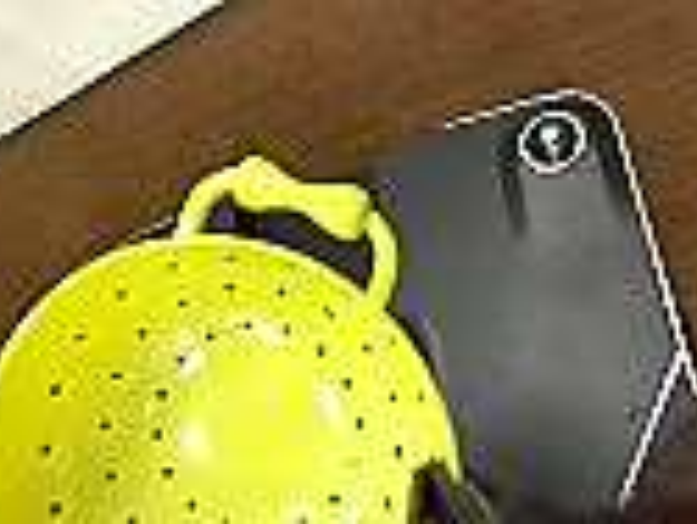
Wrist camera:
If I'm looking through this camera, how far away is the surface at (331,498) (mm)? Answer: I'd estimate 145mm.
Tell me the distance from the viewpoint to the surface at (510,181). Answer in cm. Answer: Looks like 44.7cm.
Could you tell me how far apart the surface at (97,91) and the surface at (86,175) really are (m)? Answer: About 0.177m apart.
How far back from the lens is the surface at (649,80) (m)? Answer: Its depth is about 0.618m.
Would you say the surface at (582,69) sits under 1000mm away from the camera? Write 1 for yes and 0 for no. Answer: 1
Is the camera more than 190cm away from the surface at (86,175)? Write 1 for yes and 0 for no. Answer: 0
